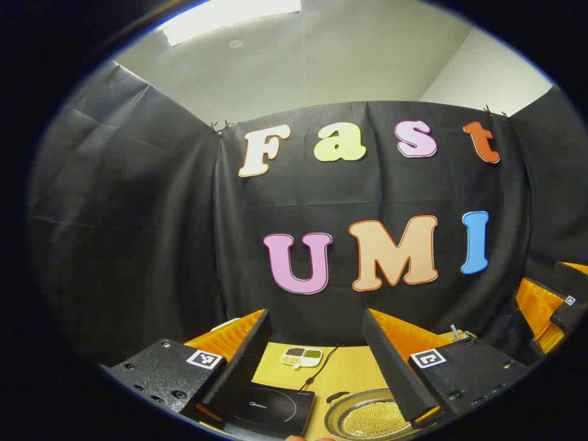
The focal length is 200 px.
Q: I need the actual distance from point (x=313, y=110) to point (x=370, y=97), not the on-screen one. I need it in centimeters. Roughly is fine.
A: around 140 cm
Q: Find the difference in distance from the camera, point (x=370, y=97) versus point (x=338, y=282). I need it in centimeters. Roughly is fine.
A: around 93 cm
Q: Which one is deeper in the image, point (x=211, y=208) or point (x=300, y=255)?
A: point (x=211, y=208)
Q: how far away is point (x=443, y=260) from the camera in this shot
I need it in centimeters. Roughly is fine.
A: around 58 cm
